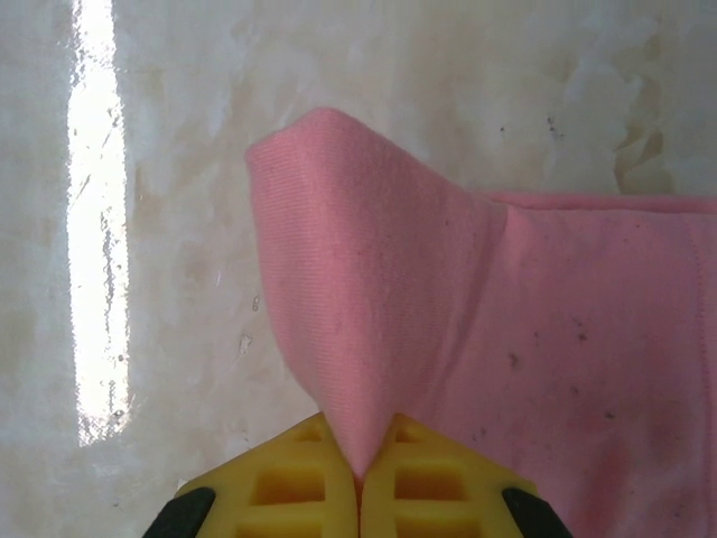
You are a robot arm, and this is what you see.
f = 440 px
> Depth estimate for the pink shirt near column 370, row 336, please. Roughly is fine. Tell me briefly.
About 73mm.
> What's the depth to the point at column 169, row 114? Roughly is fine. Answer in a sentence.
That's 150mm.
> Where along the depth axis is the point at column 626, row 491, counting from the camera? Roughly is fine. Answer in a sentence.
It's 175mm away.
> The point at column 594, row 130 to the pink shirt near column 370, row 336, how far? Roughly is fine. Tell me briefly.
approx 146mm
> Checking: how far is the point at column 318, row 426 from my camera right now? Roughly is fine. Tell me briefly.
84mm from the camera.
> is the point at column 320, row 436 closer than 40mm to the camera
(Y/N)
N
